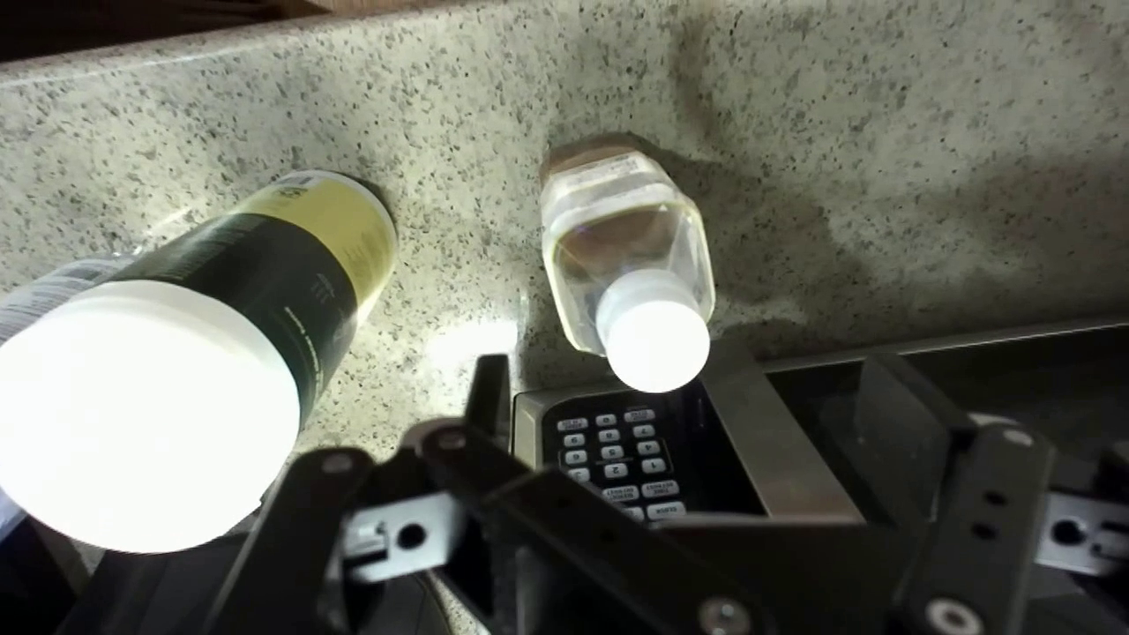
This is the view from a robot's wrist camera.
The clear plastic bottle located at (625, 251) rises twenty-one centimetres from the counter.
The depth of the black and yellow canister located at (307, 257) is twenty-seven centimetres.
